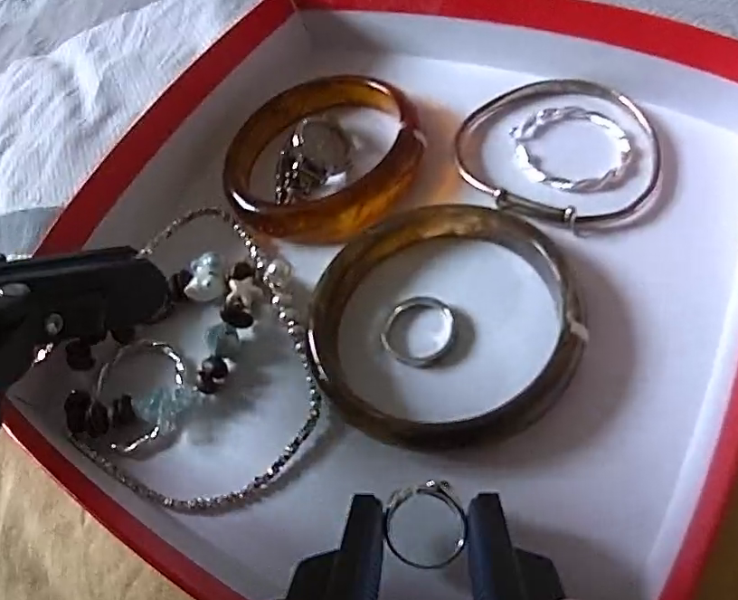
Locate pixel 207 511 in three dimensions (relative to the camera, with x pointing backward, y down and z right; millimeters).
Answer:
(-142, 58, -46)

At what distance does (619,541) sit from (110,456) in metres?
0.15

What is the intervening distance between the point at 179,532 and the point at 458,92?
178mm

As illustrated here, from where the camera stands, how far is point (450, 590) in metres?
0.12

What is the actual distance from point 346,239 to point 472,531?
10.4 centimetres

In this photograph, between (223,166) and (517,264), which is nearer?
(517,264)

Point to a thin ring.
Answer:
(425, 526)

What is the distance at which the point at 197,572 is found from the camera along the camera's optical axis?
0.341 ft

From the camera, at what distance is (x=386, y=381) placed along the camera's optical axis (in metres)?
0.15

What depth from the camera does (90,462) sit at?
15.4 centimetres

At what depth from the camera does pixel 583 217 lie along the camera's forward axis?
0.16 m

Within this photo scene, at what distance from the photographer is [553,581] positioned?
0.08 meters

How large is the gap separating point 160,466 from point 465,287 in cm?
10.5

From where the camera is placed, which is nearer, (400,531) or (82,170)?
(400,531)

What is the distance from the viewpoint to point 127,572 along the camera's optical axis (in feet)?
0.41

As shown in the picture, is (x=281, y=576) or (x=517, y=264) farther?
(x=517, y=264)

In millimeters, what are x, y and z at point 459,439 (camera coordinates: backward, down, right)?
(-128, 33, 22)

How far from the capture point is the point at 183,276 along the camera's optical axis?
7.15 inches
